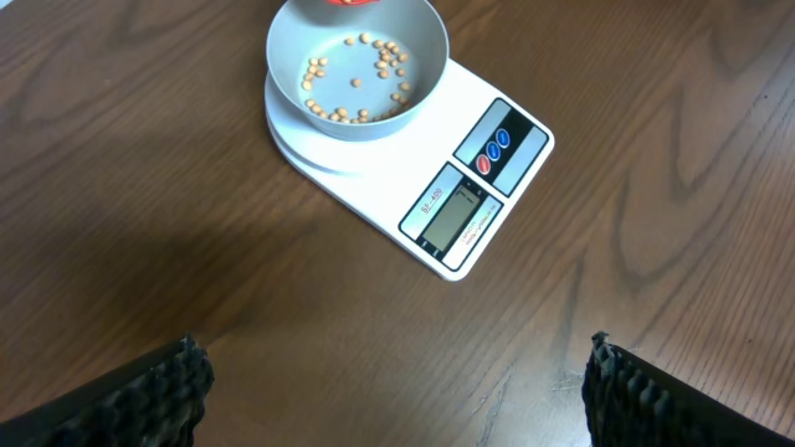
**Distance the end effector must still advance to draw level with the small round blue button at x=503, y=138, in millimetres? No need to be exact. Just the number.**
251

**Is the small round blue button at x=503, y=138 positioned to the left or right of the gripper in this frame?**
right

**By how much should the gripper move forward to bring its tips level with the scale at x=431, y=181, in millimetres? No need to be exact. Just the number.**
220

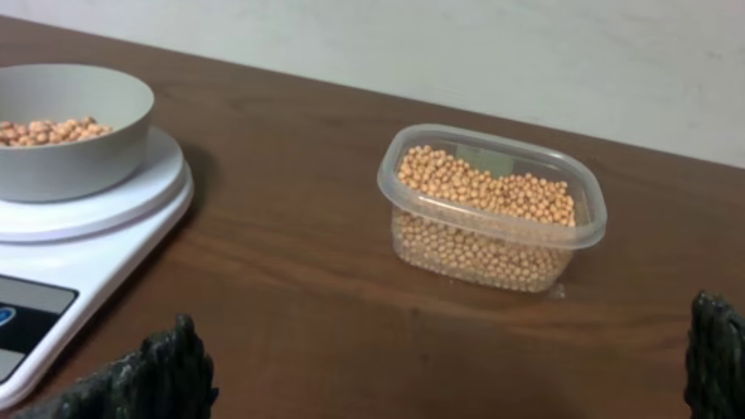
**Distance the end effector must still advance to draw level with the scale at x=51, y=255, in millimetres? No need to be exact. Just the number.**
164

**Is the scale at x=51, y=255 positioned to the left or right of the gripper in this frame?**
left

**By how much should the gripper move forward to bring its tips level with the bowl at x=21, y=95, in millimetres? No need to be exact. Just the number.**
255

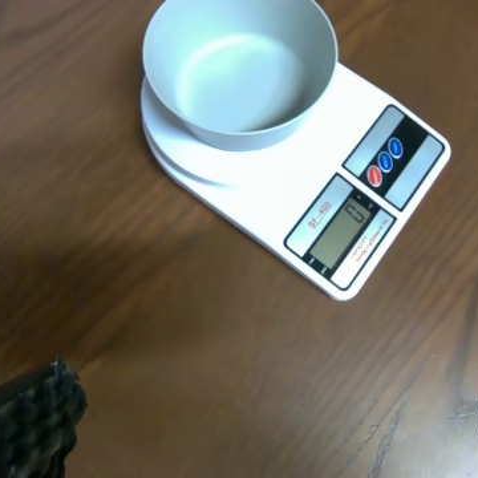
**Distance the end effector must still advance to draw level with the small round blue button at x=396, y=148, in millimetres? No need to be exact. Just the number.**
251

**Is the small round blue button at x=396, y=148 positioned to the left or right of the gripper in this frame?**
right

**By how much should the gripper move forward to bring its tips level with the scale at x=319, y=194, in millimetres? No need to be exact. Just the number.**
220

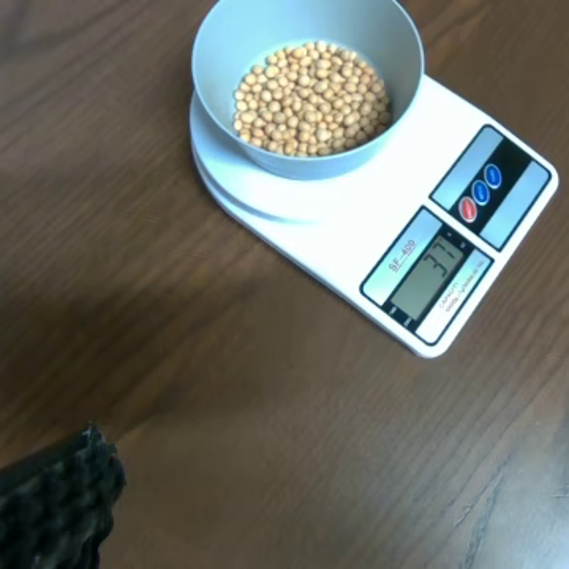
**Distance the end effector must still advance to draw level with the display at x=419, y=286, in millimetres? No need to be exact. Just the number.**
201

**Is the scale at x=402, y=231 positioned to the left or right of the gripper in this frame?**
right

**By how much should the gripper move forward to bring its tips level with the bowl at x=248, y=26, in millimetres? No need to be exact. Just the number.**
257

